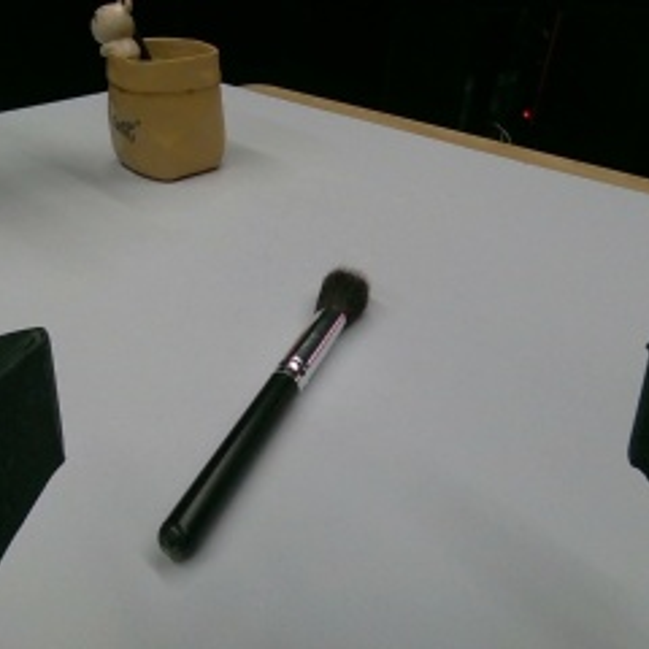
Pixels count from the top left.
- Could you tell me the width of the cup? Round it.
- Approx. 7 cm.
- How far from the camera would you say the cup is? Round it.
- Approx. 37 cm.
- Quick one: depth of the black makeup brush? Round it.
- Approx. 24 cm.
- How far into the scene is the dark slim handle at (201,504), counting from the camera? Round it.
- Approx. 16 cm.
